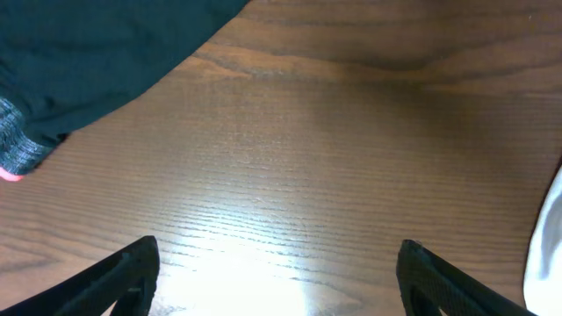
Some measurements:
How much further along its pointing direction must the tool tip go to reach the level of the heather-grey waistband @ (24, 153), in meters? 0.148 m
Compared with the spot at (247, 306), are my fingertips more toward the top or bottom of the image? top
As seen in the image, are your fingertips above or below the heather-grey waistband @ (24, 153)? below
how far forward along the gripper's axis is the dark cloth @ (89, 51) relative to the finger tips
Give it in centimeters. 19.8 cm
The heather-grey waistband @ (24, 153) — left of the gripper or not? yes
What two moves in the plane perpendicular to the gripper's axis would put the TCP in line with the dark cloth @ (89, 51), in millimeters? left 172 mm; up 52 mm
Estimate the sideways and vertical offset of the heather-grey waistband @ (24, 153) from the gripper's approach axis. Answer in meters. left 0.219 m; down 0.027 m
